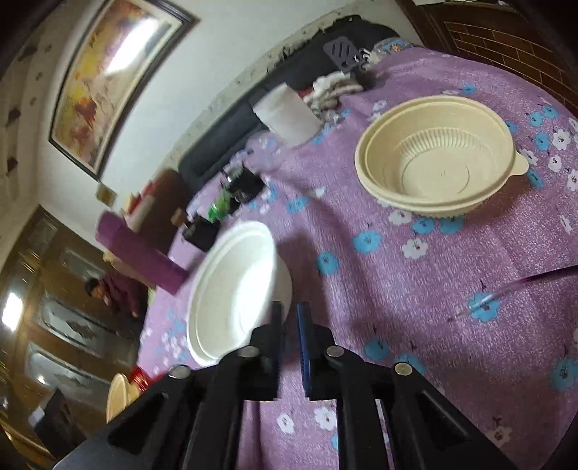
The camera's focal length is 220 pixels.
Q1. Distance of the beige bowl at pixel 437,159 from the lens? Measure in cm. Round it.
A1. 17 cm.

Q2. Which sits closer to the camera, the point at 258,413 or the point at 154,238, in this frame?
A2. The point at 258,413.

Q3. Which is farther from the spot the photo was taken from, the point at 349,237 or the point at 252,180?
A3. The point at 252,180.

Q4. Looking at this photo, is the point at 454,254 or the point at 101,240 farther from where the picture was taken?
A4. The point at 101,240.

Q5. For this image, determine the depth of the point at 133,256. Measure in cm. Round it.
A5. 36 cm.

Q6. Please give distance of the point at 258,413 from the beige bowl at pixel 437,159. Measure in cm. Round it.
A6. 31 cm.

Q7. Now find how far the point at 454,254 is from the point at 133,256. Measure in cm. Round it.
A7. 48 cm.

